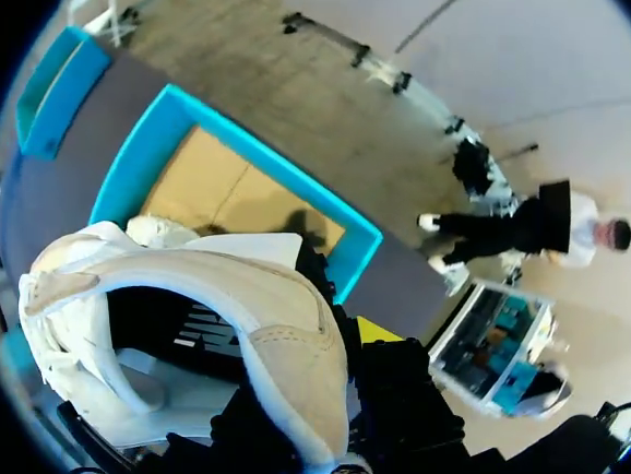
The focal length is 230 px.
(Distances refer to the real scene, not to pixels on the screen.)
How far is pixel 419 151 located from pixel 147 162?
1.44 m

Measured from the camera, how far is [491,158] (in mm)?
1312

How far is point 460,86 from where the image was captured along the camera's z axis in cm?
94.8

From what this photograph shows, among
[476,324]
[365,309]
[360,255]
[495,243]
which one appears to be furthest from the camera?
[476,324]

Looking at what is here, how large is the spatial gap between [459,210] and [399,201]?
0.53 meters

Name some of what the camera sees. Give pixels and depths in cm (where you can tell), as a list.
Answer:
- shoebox [270,161]: 27.8 cm
- shoe [270,315]

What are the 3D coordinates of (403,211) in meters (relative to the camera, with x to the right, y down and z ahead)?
(0.523, -0.154, 1.298)

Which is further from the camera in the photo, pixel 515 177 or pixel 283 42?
pixel 515 177

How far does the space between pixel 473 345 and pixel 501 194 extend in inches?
49.67

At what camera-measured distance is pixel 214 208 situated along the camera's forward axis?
1.236 feet

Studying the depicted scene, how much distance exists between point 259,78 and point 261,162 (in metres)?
1.12

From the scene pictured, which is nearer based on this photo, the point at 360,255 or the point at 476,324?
the point at 360,255

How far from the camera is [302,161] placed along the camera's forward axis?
1.16 m

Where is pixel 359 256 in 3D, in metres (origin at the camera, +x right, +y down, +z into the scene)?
(0.060, 0.026, 0.309)

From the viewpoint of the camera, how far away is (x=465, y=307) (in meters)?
1.39

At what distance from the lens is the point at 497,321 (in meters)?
1.09

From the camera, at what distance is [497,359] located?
35.62 inches

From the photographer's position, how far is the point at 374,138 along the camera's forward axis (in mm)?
1226
